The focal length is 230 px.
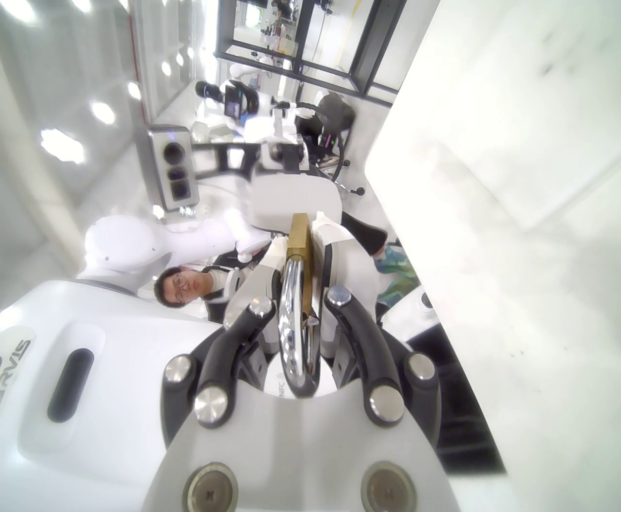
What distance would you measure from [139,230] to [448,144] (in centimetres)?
49.9

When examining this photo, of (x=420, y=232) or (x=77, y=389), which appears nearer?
(x=77, y=389)

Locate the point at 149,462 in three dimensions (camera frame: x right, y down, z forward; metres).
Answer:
(-0.156, 0.214, 0.208)

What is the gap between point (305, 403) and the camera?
2.29 inches

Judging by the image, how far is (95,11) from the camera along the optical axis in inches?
109.00

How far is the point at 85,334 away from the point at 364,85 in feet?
4.168

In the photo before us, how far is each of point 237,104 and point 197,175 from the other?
232.8 centimetres

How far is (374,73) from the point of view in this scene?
1.003 metres

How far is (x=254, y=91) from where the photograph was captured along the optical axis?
210.2 centimetres

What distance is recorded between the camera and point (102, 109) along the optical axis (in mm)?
3476

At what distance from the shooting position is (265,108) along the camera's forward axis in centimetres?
220.5

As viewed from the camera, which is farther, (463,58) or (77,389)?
(463,58)

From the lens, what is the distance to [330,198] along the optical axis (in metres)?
0.164

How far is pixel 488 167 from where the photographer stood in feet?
0.815

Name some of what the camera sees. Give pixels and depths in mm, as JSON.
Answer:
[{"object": "chrome shackle", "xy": [293, 311], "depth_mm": 88}]

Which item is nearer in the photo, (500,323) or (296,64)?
(500,323)

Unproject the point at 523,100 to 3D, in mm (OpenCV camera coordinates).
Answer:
(216, -145, 214)

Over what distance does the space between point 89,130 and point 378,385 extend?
16.717ft
